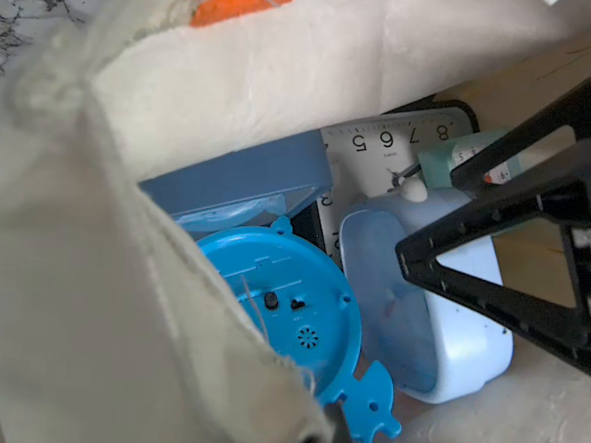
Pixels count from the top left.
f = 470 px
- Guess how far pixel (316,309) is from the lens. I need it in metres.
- 0.243 m
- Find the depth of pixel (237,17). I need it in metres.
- 0.120 m
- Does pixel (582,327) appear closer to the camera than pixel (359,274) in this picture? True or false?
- true
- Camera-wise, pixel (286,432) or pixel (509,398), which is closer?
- pixel (286,432)
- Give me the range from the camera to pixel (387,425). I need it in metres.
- 0.224 m
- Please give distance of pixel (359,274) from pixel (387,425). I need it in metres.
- 0.066 m
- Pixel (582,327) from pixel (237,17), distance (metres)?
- 0.130 m
